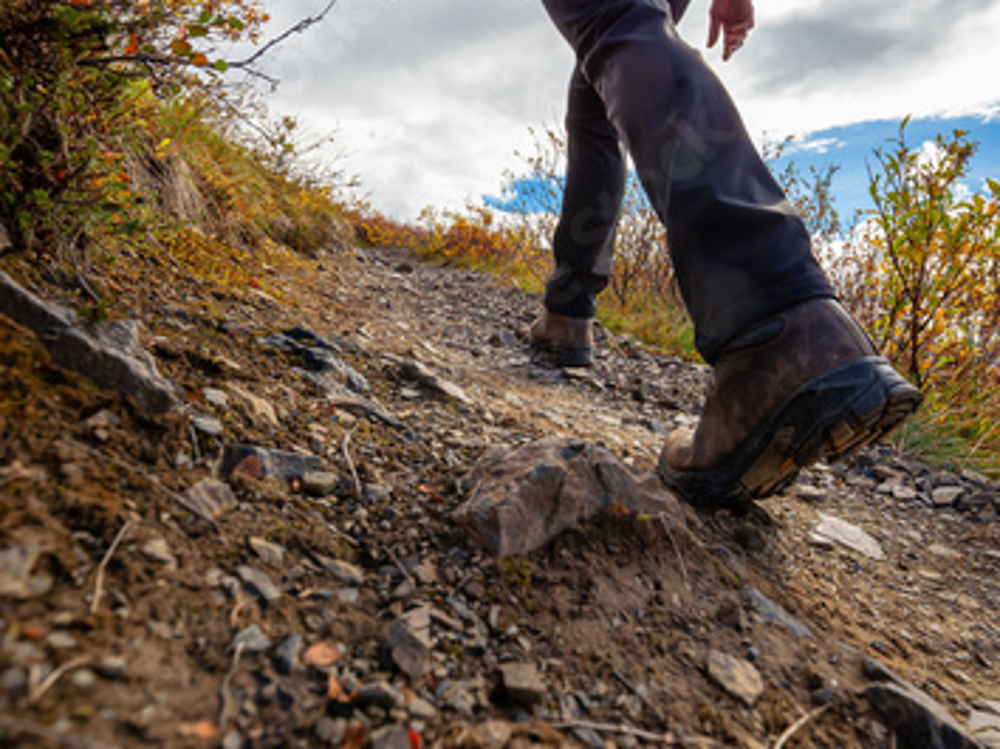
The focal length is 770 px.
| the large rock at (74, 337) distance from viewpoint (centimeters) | 65.0 |
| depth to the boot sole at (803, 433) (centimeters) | 78.0 |
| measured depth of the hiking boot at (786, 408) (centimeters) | 78.6 |
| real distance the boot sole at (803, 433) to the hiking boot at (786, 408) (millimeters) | 30 |
